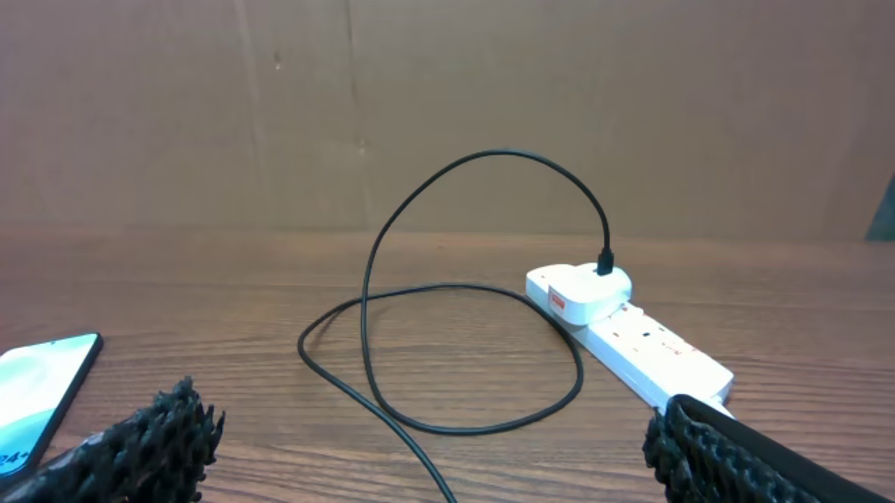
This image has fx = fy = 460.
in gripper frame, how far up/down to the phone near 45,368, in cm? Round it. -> The gripper's vertical error to the phone near 45,368, expressed in its own frame, is 18 cm down.
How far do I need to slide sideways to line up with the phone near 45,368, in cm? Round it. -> 34 cm to the left to line up with the phone near 45,368.
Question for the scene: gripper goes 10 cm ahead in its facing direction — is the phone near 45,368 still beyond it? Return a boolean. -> True
